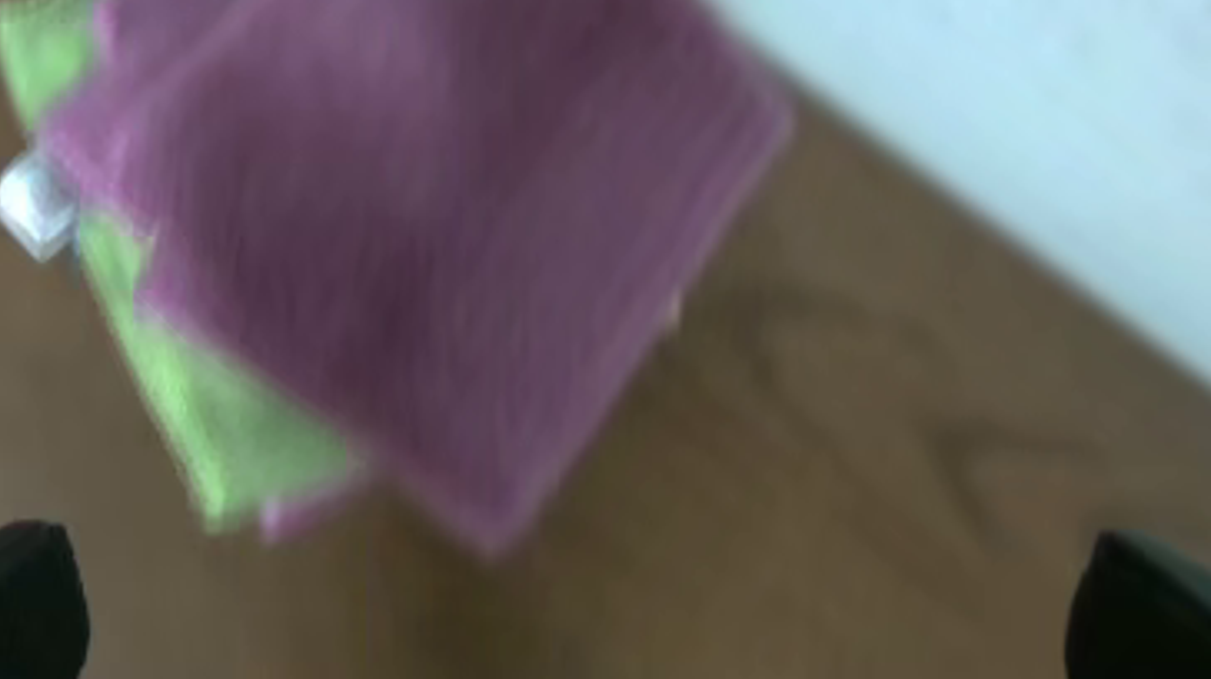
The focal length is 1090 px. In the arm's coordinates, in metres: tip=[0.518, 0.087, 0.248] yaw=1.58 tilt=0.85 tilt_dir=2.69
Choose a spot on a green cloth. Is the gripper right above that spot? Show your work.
Green cloth: pixel (217, 417)
Where the gripper would land: (164, 530)
Offset right in the image ≈ 0.001 m
Offset up in the image ≈ 0.028 m
Image right, in the arm's axes = (cos(yaw), sin(yaw)) = (cos(1.58), sin(1.58)) = (-0.009, 1.000)
Image up, in the arm's axes = (-sin(yaw), cos(yaw)) = (-1.000, -0.009)
Move = offset right × image right + offset up × image up = 0.001 × (-0.009, 1.000) + 0.028 × (-1.000, -0.009) = (-0.028, 0.001) m
Goal = tip + move = (0.518, 0.087) + (-0.028, 0.001) = (0.490, 0.088) m
Length of the move = √((-0.028)² + 0.001²) = 0.028 m
Lined up (within 0.02 m)? 0.028 ≥ 0.02, so no
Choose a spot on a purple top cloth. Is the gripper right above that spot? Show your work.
Purple top cloth: pixel (410, 151)
Where the gripper would land: (164, 530)
Offset right in the image ≈ 0.031 m
Offset up in the image ≈ 0.086 m
Image right, in the arm's axes = (cos(yaw), sin(yaw)) = (cos(1.58), sin(1.58)) = (-0.009, 1.000)
Image up, in the arm's axes = (-sin(yaw), cos(yaw)) = (-1.000, -0.009)
Move = offset right × image right + offset up × image up = 0.031 × (-0.009, 1.000) + 0.086 × (-1.000, -0.009) = (-0.086, 0.030) m
Goal = tip + move = (0.518, 0.087) + (-0.086, 0.030) = (0.432, 0.117) m
Length of the move = √((-0.086)² + 0.030²) = 0.091 m
Lined up (within 0.02 m)? 0.091 ≥ 0.02, so no
